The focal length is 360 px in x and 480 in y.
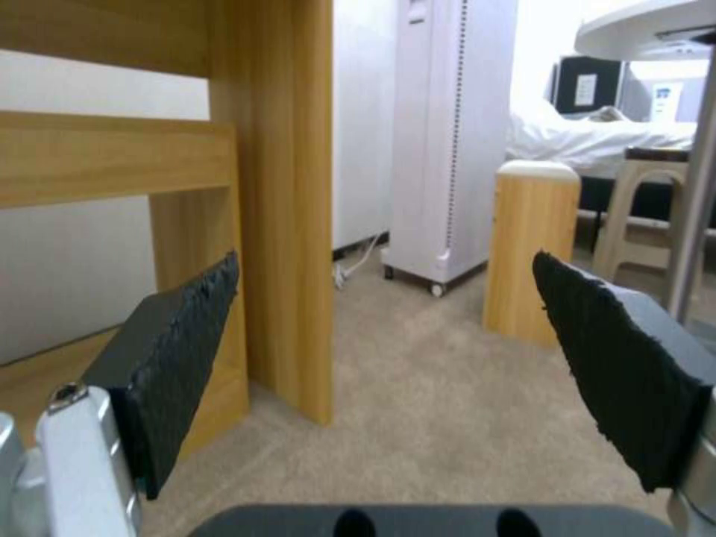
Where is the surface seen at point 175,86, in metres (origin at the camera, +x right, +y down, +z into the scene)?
(-0.525, -0.390, 1.021)

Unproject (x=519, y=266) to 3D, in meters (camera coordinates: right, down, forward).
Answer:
(0.479, -0.003, 1.071)

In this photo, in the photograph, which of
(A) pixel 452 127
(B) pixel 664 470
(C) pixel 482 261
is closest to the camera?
(B) pixel 664 470

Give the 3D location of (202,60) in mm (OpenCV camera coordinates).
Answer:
(-349, -348, 796)

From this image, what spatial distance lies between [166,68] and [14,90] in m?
0.343

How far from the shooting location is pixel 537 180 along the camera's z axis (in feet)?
3.342

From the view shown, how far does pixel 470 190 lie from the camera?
4.460ft

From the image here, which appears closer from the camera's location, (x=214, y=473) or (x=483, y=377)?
(x=214, y=473)

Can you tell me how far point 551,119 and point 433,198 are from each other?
1324 millimetres

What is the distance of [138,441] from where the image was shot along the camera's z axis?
0.070 m

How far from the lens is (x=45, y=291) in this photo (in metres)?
0.858

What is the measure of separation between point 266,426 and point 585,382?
2.427 feet

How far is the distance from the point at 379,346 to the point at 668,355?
98.6cm

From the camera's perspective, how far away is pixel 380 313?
1232mm

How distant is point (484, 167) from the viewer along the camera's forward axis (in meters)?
1.416

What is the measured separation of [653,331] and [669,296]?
4.142ft

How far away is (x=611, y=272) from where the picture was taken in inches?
61.36

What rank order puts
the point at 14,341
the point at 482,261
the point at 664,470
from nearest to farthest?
the point at 664,470 < the point at 14,341 < the point at 482,261

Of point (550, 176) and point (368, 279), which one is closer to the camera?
point (550, 176)

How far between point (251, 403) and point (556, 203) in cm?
89.6

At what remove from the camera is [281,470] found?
661 millimetres

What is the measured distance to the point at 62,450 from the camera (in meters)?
0.058

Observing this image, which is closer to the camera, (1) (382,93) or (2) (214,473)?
(2) (214,473)
